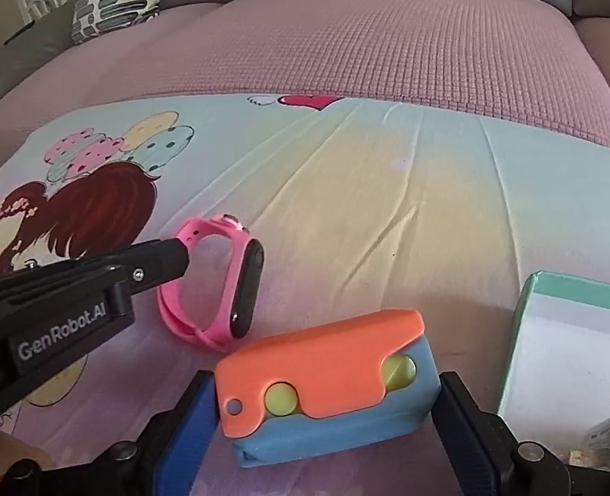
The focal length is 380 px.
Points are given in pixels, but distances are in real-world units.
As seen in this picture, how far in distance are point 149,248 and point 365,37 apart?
0.34m

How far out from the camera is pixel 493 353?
0.14 meters

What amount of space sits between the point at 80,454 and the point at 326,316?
0.476 feet

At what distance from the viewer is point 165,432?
0.08m

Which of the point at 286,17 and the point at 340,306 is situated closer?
the point at 340,306

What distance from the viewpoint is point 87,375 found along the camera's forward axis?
0.17m

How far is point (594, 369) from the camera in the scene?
0.12 metres

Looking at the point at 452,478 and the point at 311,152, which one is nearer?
the point at 452,478

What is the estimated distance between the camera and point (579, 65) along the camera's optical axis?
0.30 m

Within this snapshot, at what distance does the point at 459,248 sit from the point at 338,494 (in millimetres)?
122

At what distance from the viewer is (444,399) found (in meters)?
0.10

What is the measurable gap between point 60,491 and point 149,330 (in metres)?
0.12

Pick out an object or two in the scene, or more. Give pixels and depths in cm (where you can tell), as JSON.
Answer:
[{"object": "pink watch", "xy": [218, 283]}, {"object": "crosswise orange-blue toy", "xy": [328, 384], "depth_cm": 10.6}]

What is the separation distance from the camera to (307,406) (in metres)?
0.10

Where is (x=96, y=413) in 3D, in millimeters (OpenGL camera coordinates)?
(-108, -82, -157)

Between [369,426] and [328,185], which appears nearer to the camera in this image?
[369,426]

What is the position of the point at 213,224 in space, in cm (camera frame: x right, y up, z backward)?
(-4.3, 1.1, -17.3)

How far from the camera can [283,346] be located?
113 mm
